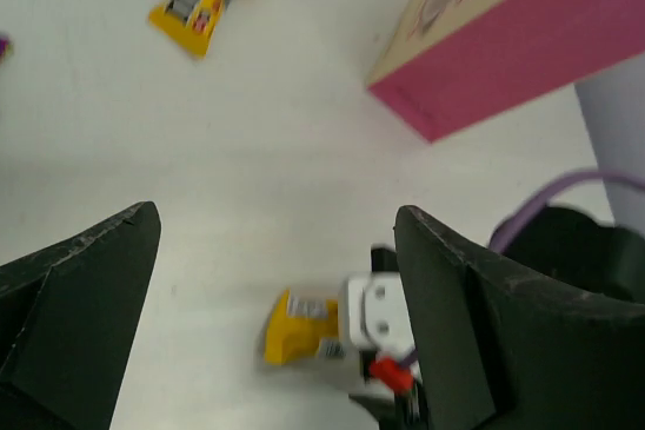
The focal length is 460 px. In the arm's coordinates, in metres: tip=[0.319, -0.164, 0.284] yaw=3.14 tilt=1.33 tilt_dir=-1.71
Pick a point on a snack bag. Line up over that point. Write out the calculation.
Snack bag: at (188, 17)
Where the gripper would land: (132, 301)
Gap right in the image ≈ 0.010 m
Gap up in the image ≈ 0.253 m
Image right, in the arm's axes = (cos(yaw), sin(yaw)) = (cos(3.14), sin(3.14)) = (-1.000, 0.002)
Image up, in the arm's axes = (-sin(yaw), cos(yaw)) = (-0.002, -1.000)
Move = gap right · image right + gap up · image up = 0.010 · (-1.000, 0.002) + 0.253 · (-0.002, -1.000) = (-0.011, -0.253) m
Goal = tip + move = (0.319, -0.164) + (-0.011, -0.253) = (0.308, -0.417) m
Length of the move = √((-0.011)² + (-0.253)²) = 0.253 m
Lined up already (within 0.02 m)? 0.253 ≥ 0.02, so no
